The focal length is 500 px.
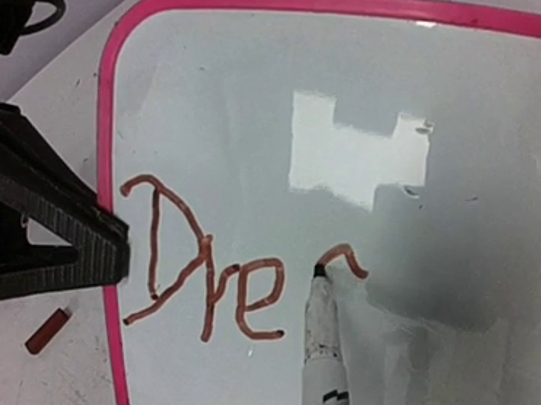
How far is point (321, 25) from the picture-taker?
0.12 metres

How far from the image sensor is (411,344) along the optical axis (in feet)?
0.45

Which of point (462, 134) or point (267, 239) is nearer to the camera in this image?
point (462, 134)

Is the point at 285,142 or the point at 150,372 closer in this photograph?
the point at 285,142

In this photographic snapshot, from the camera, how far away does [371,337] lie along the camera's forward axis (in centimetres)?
14.0

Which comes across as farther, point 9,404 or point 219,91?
point 9,404

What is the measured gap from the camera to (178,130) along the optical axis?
144mm

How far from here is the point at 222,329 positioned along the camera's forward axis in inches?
6.20

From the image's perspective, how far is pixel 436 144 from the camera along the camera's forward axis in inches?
4.69

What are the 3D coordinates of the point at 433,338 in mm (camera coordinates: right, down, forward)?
(46, 39, 133)

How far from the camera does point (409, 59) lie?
116 mm

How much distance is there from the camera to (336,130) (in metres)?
0.13

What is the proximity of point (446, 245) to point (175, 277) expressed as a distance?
0.08 m

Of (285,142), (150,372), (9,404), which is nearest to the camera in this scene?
(285,142)

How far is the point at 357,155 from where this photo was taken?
0.13 m

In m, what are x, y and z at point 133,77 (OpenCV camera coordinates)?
(-0.042, -0.037, 0.145)

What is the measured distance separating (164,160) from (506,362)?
116 millimetres

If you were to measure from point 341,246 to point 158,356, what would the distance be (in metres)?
0.08

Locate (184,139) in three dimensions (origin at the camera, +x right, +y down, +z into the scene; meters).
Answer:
(-0.025, -0.018, 0.144)

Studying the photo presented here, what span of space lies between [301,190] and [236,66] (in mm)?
38

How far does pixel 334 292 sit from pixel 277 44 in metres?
0.07

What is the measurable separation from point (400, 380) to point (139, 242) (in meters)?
0.09

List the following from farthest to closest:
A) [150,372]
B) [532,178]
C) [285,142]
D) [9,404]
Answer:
[9,404] → [150,372] → [285,142] → [532,178]
